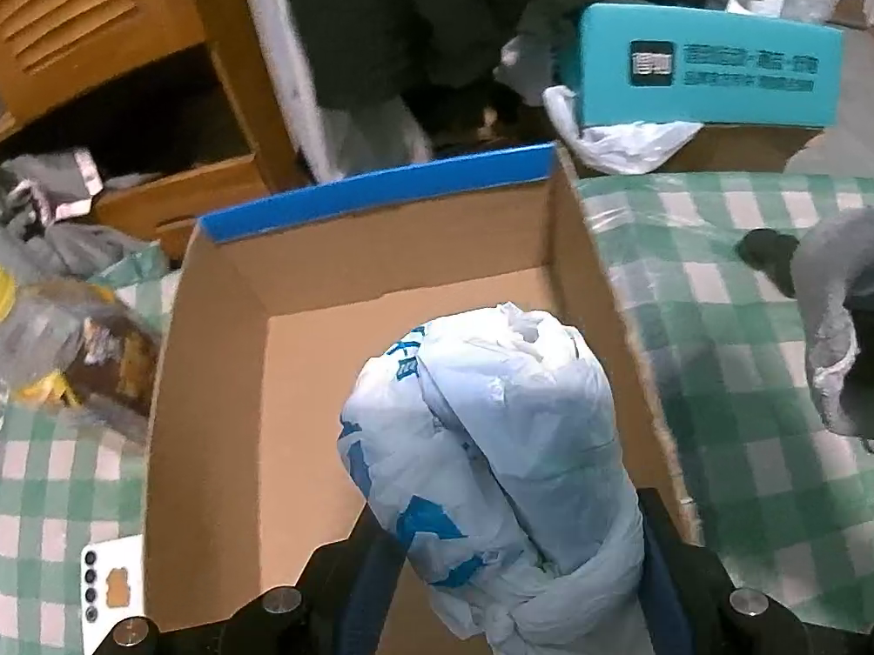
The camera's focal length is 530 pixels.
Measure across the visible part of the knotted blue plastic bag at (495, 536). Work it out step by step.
True span ~ 4.4 cm
Edges: (425, 583), (622, 455)
Span in pixels = sqrt((622 - 425)**2 + (583 - 455)**2) = 235 px
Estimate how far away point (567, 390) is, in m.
0.09
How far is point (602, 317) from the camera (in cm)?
25.6
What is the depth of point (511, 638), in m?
0.09
